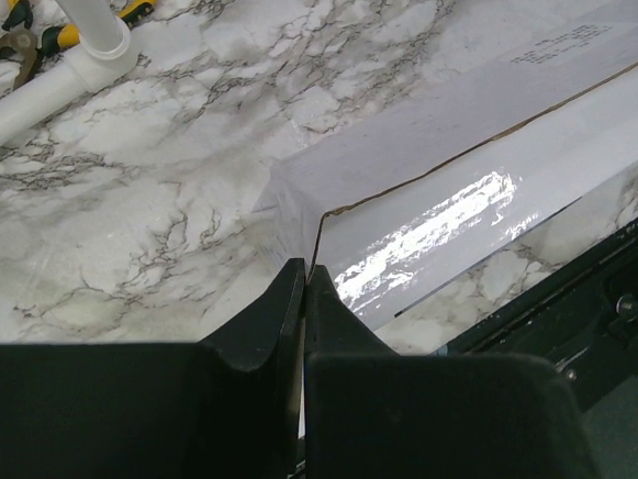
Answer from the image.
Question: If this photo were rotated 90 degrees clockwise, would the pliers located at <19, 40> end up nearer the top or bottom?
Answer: top

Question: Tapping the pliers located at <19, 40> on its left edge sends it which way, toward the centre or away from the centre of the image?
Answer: toward the centre

